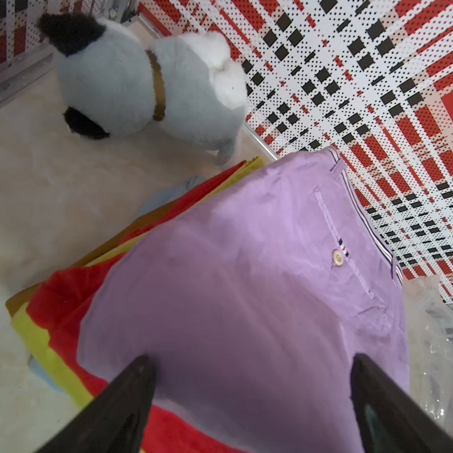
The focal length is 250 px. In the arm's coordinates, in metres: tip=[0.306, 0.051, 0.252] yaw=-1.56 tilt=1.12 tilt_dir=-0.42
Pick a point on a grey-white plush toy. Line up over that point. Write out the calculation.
Grey-white plush toy: at (177, 83)
Where the gripper would land: (94, 369)
Offset right in the picture ≈ -0.005 m (measured in the arm's xy plane; from this camera angle, the point appears right of the landing spot)
Offset up in the picture ≈ 0.300 m
Picture right, in the arm's axes = (cos(yaw), sin(yaw)) = (cos(-1.56), sin(-1.56)) = (0.011, -1.000)
Picture up, in the arm's axes = (-sin(yaw), cos(yaw)) = (1.000, 0.011)
Move = offset right × picture right + offset up × picture up = -0.005 × (0.011, -1.000) + 0.300 × (1.000, 0.011) = (0.300, 0.008) m
New position = tip + move = (0.306, 0.051) + (0.300, 0.008) = (0.606, 0.059) m
Distance to move = √(0.300² + 0.008²) = 0.300 m
Lined up to begin with (within 0.02 m)? 0.300 ≥ 0.02, so no
